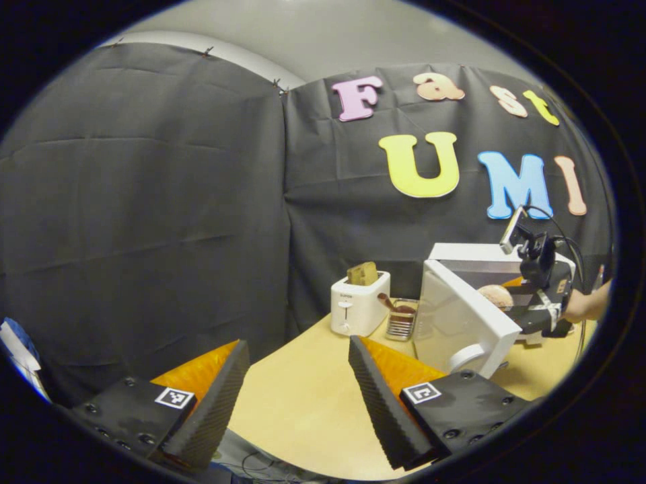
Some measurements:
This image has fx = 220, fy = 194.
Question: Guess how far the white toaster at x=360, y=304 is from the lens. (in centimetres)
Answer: 55.1cm

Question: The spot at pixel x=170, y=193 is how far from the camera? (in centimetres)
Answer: 56.1cm

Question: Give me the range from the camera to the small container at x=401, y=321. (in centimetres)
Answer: 54.2cm

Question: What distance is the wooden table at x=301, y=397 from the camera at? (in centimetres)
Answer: 33.0cm

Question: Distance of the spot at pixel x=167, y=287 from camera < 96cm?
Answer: yep

